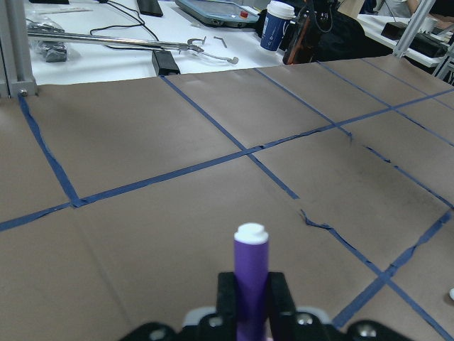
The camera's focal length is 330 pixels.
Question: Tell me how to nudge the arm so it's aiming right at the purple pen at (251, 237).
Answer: 3 mm left, 31 mm up

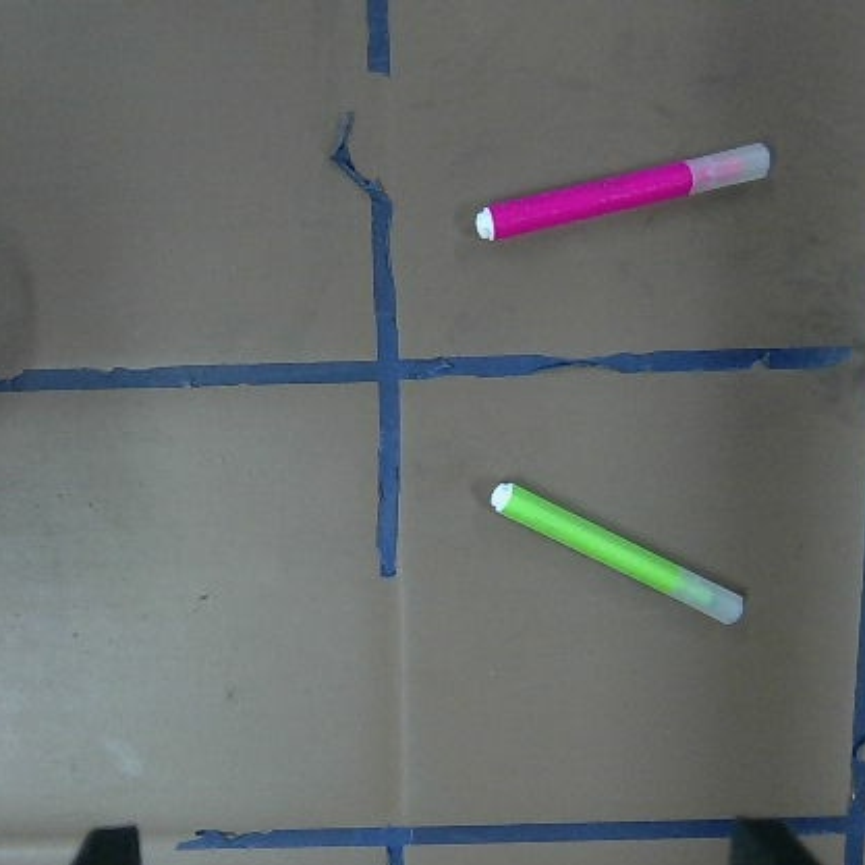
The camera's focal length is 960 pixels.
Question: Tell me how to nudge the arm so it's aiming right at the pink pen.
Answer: 90 mm right, 167 mm up

